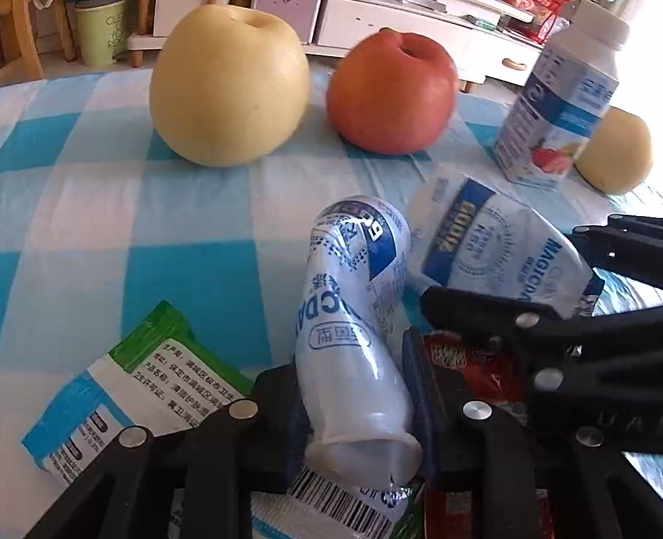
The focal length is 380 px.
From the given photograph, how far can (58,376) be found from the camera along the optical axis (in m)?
0.10

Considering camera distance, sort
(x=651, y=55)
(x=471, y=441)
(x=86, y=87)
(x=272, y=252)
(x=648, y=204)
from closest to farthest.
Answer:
(x=471, y=441), (x=272, y=252), (x=86, y=87), (x=648, y=204), (x=651, y=55)

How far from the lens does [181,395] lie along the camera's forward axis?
91 millimetres

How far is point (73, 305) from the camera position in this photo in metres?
0.12

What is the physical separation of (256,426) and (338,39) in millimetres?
1292

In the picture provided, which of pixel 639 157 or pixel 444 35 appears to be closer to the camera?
pixel 639 157

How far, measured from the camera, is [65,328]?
0.11 m

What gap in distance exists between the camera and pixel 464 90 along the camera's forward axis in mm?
1373

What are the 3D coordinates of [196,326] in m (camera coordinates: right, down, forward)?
(-0.049, 0.021, 0.129)

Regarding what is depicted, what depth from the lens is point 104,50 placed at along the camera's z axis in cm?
97.7

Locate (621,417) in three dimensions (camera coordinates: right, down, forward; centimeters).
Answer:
(6.4, 3.5, 6.1)

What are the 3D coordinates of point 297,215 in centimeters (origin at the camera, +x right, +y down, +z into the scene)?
(-1.6, -2.5, 17.1)

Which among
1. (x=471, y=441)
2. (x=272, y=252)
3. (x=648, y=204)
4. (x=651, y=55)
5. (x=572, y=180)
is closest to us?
(x=471, y=441)

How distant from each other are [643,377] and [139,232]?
0.599ft

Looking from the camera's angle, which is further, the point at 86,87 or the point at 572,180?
the point at 572,180

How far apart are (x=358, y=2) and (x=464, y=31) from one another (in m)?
0.43

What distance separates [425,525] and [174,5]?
4.313 ft

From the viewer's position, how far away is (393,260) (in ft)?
0.40

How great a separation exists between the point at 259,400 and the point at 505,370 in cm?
7.7

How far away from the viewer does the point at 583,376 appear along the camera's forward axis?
0.07 m

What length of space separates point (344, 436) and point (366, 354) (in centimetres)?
2.1

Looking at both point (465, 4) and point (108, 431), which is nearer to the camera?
point (108, 431)

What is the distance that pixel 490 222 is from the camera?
0.14m
